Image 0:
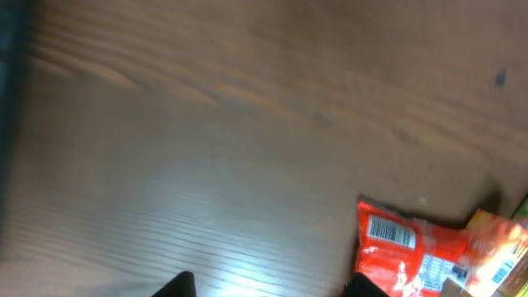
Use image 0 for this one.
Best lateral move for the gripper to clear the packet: left.
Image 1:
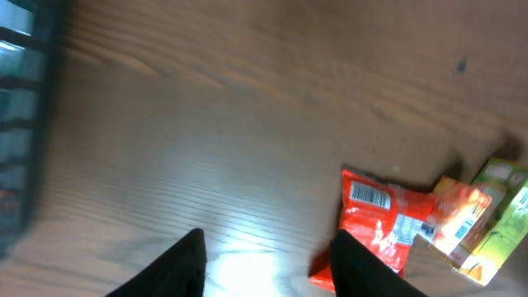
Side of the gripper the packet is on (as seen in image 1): right
